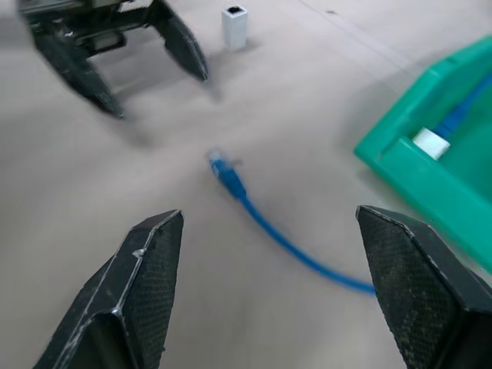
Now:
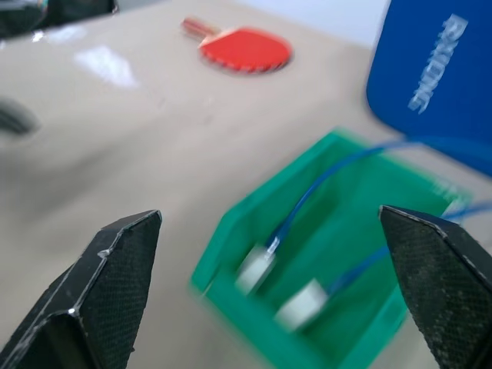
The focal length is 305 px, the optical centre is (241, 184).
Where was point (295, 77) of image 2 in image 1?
out of view
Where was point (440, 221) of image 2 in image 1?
on the gripper
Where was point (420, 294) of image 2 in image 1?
on the gripper
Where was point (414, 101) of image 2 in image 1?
out of view
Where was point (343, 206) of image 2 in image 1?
out of view
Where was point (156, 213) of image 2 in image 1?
on the gripper
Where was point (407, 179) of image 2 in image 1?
out of view
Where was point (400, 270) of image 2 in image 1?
on the gripper
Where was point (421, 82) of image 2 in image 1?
out of view
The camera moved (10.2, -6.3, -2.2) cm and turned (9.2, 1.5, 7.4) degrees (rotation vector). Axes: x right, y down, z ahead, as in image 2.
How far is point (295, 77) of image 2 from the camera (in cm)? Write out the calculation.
In image 1: out of view, so can't triangulate
Depth by eye ~ 48.1 cm
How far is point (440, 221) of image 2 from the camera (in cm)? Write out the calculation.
In image 1: it moves with the camera, so can't triangulate
Depth by eye ~ 7.6 cm
